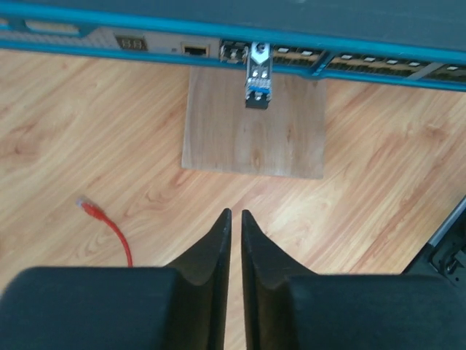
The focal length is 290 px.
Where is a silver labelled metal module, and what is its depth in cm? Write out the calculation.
Position in the image: (259, 57)
Endpoints: (257, 108), (260, 42)
Size in the image = √((260 − 257)² + (108 − 42)²) = 66 px
Physical size ≈ 3.4 cm
Distance = focal length × physical size ÷ size in the image = 290 × 3.4 ÷ 66 = 14.9 cm
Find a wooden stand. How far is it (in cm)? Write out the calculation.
Position in the image: (279, 141)
Endpoints: (186, 117), (324, 129)
Size in the image = √((324 − 186)² + (129 − 117)²) = 139 px
Physical size ≈ 22.0 cm
Distance = focal length × physical size ÷ size in the image = 290 × 22.0 ÷ 139 = 45.9 cm
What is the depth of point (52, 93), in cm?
42.1
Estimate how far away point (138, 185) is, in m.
0.424
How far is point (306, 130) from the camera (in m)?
0.455
